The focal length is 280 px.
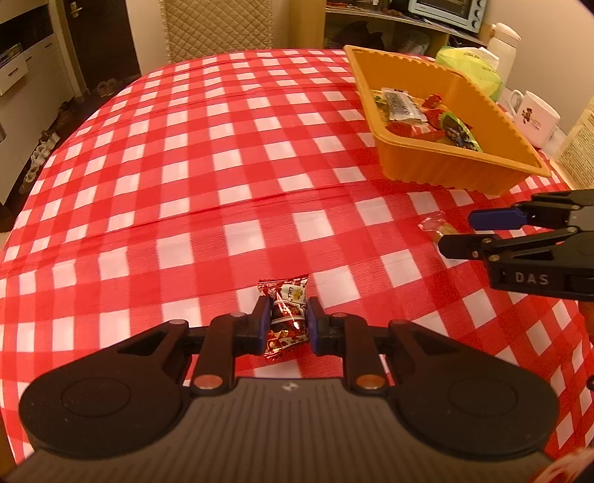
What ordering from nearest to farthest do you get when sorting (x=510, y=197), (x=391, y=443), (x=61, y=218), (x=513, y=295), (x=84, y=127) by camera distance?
(x=391, y=443)
(x=513, y=295)
(x=61, y=218)
(x=510, y=197)
(x=84, y=127)

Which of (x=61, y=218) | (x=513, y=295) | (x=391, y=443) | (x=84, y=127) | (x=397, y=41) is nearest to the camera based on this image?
(x=391, y=443)

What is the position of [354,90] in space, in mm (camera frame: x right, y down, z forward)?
(99, -220, 376)

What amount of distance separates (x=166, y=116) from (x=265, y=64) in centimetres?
22.4

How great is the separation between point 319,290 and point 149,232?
0.484 feet

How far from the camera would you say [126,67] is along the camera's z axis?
208.7 cm

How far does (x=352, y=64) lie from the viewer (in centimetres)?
29.1

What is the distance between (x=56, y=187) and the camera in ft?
0.830

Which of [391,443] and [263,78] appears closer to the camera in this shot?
[391,443]

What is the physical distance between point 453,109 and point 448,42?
3.198 feet

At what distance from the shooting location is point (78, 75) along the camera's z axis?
74.26 inches

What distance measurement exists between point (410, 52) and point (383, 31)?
213 millimetres

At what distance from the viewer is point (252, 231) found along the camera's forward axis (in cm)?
21.6

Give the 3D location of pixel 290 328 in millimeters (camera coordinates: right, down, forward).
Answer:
(1, 51, 145)

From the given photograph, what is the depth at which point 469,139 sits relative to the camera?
0.879 ft

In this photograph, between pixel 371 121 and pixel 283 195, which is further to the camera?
pixel 283 195

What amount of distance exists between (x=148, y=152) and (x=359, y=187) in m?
0.237

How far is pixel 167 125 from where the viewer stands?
1.029 ft

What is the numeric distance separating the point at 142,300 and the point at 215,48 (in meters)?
1.072

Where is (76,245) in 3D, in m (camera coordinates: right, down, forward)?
(-0.199, 0.010, 0.202)

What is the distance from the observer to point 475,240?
0.541 feet

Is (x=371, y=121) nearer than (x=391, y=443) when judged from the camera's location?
No

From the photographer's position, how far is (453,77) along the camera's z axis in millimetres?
347
